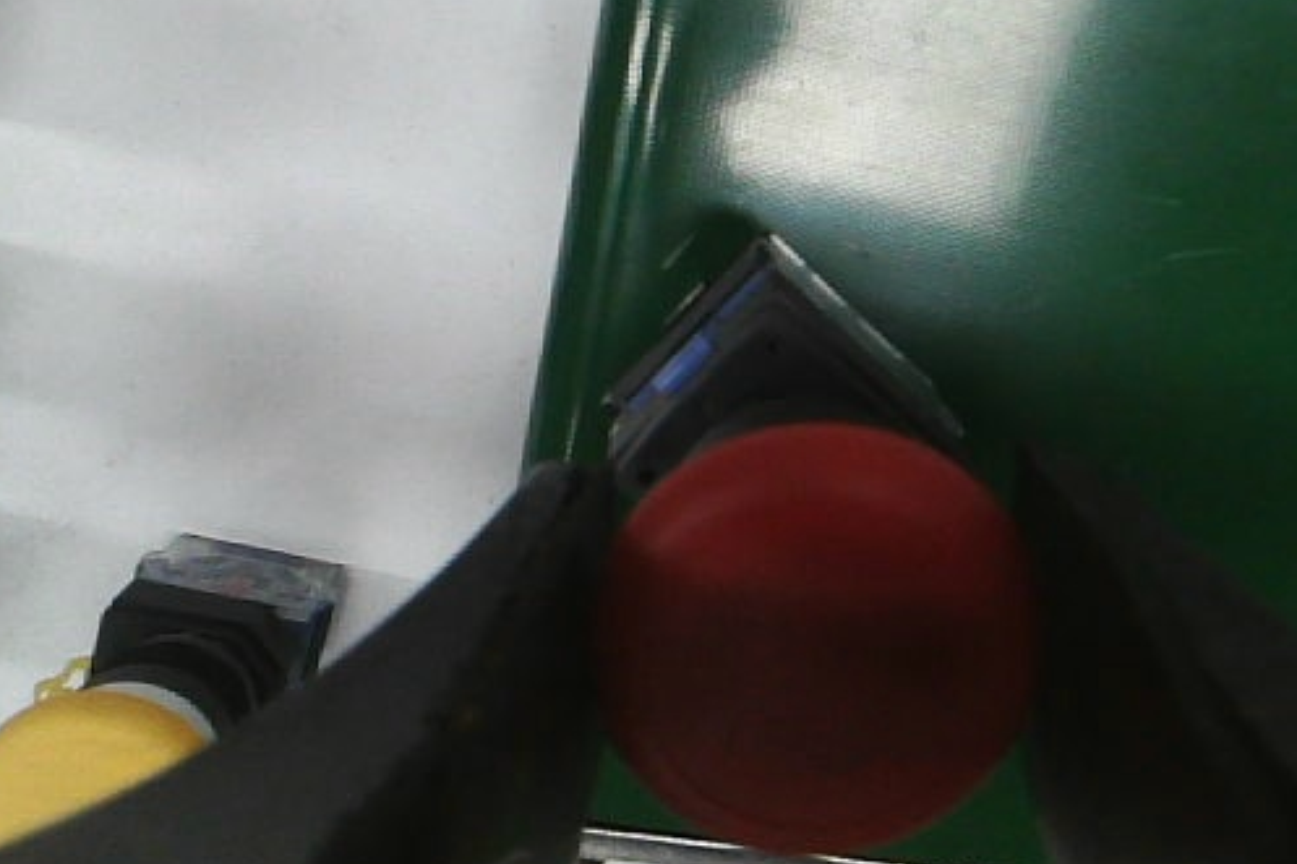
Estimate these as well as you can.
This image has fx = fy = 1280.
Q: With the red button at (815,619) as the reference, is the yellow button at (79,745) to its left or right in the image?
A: left
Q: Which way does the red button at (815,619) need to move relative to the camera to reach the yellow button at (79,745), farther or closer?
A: farther
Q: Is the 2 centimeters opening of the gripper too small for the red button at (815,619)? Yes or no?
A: yes
